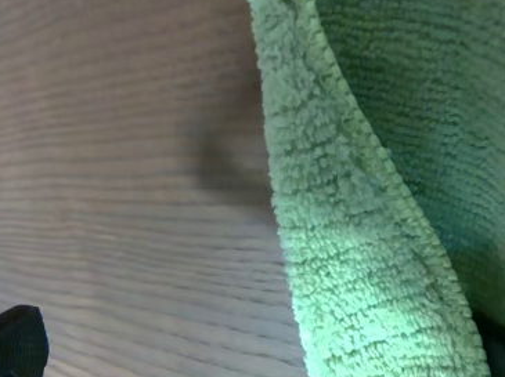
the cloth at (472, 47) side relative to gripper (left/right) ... right
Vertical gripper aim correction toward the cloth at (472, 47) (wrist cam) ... up
